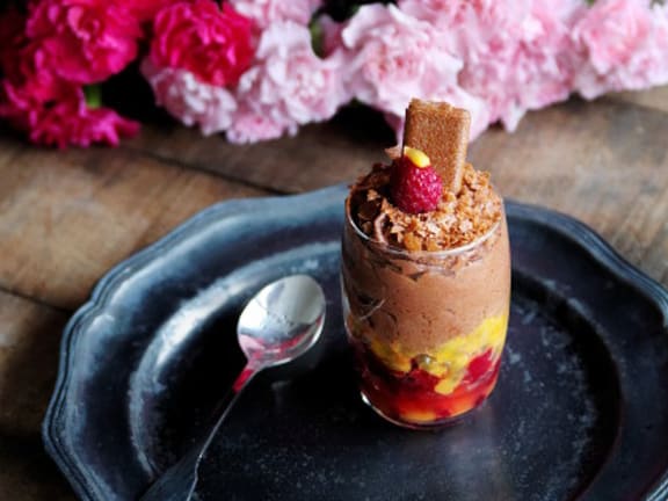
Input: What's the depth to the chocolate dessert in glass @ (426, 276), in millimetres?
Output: approximately 555 millimetres
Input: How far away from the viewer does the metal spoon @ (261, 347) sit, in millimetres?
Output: approximately 633 millimetres
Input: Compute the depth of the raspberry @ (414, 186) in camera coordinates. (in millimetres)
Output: approximately 544 millimetres
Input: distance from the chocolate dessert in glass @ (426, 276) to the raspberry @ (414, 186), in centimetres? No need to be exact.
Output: approximately 3 centimetres
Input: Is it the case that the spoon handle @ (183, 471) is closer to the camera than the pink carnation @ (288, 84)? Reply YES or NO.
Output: YES
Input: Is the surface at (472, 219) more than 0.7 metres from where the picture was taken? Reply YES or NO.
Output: NO
